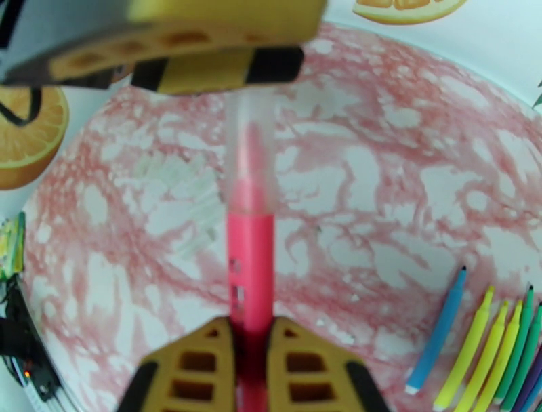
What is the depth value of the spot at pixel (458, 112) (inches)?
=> 11.0 in
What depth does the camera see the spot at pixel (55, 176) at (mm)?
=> 421 mm
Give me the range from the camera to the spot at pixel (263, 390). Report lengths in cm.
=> 7.8 cm
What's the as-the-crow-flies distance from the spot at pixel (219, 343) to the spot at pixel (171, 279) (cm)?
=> 22.0 cm
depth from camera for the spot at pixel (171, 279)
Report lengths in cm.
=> 27.3 cm
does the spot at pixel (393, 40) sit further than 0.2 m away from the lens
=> yep
